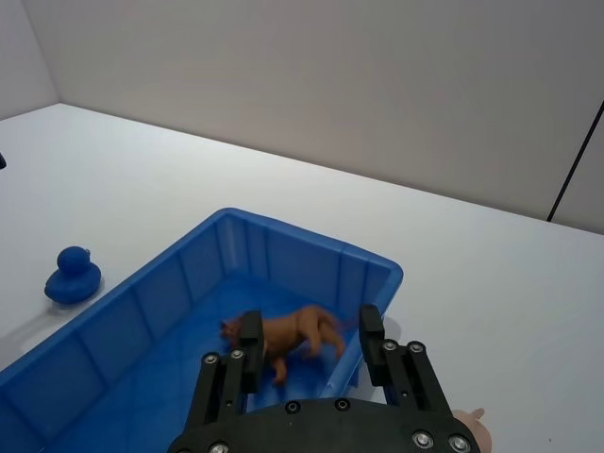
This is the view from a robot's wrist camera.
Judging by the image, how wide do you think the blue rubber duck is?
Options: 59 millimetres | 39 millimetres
39 millimetres
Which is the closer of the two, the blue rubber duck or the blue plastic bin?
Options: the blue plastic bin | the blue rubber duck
the blue plastic bin
